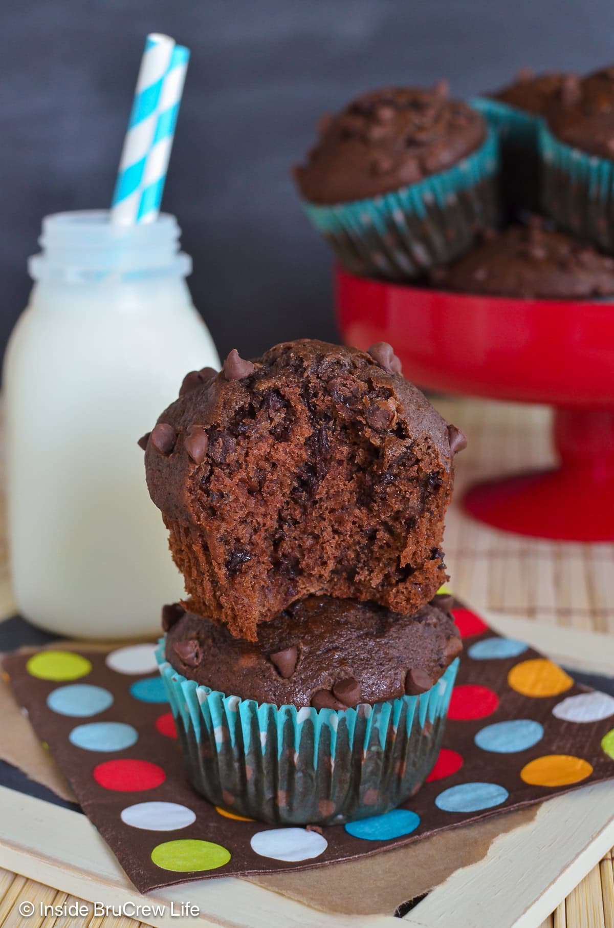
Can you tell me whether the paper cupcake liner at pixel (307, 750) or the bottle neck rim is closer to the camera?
paper cupcake liner
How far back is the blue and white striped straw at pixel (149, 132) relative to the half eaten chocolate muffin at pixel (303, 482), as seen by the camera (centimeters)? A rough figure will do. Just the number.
8
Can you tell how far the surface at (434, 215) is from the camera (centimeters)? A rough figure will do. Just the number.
54
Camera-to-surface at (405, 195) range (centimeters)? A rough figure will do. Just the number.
53
